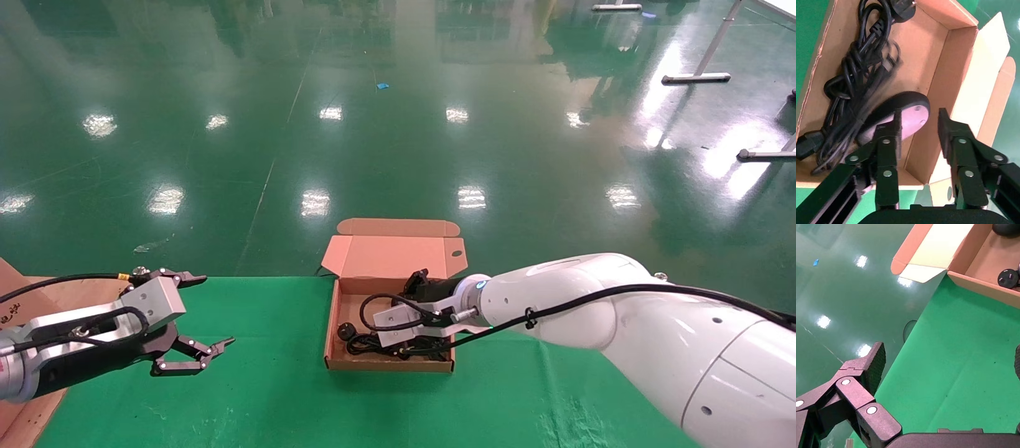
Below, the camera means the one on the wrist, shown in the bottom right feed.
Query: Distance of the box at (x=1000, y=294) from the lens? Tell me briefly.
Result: Around 33.4 cm.
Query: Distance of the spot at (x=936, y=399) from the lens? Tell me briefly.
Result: Around 39.0 cm.
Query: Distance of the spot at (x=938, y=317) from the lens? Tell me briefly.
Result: Around 43.6 cm.
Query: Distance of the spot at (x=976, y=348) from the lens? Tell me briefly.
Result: Around 37.0 cm.
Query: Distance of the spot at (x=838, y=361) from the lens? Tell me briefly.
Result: Around 60.2 cm.
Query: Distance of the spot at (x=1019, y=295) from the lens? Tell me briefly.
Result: Around 30.0 cm.
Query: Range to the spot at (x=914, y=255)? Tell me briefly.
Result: Its depth is about 52.7 cm.
